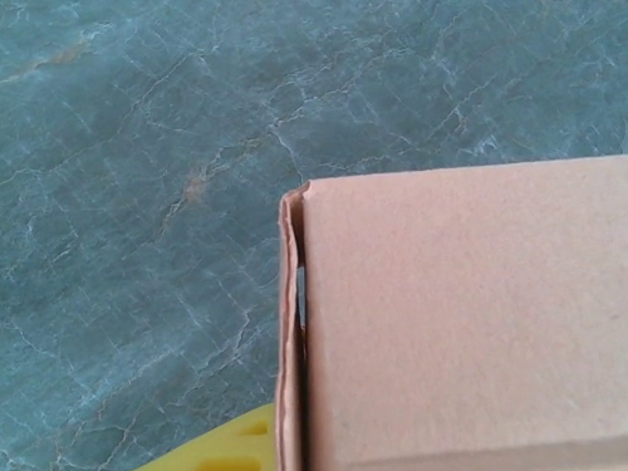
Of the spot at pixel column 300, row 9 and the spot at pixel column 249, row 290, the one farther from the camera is the spot at pixel column 300, row 9.
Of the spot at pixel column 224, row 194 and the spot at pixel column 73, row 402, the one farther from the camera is the spot at pixel column 224, row 194.
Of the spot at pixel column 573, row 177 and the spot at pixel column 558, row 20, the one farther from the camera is the spot at pixel column 558, row 20.
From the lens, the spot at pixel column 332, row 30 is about 33.8 cm away.
